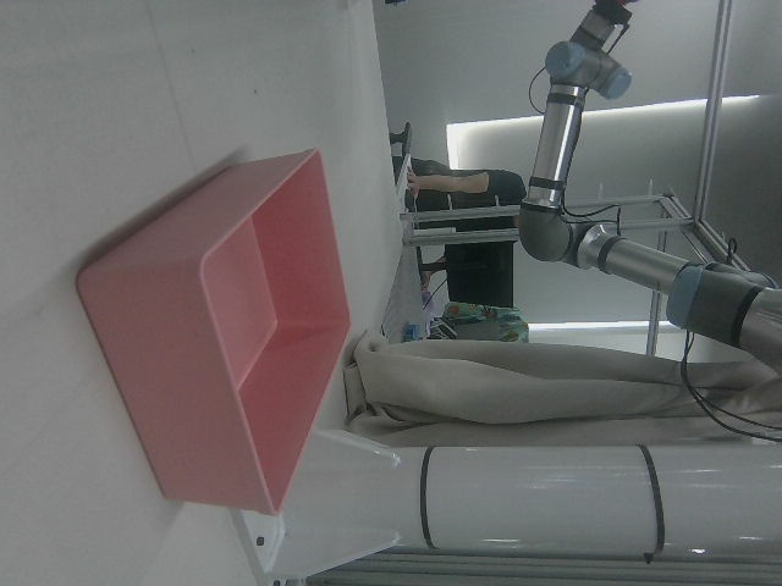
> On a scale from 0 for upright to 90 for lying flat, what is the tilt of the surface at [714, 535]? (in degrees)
1
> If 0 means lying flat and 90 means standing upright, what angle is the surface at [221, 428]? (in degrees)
84
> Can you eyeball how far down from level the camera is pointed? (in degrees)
10
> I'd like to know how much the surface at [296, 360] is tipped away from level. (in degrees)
89
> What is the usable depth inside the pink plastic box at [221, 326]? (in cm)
9.9
